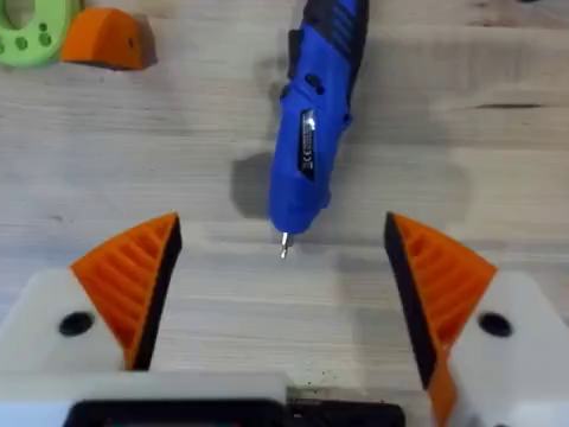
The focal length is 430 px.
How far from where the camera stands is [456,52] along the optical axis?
334 mm

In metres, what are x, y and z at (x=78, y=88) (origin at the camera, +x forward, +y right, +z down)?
(0.350, -0.167, -0.102)

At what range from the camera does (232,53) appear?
1.112 ft

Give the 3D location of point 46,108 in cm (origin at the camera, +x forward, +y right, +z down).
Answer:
(35.5, -19.6, -8.7)

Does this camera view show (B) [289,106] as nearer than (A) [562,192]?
Yes

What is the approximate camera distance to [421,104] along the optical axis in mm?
345

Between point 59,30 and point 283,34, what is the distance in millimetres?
167

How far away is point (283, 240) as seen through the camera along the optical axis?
37.0 cm

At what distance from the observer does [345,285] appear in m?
0.388

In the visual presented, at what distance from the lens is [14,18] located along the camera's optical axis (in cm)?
33.6

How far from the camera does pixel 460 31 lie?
1.081ft

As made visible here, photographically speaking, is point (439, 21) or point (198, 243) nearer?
point (439, 21)

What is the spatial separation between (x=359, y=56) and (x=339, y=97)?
3.4 centimetres

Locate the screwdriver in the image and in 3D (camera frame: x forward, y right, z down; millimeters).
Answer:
[311, 123], at (309, 19, -64)

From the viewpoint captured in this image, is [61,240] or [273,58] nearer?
[273,58]

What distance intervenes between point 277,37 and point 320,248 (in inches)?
6.98

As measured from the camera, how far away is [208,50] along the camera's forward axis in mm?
339

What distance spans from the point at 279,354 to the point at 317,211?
15.5cm
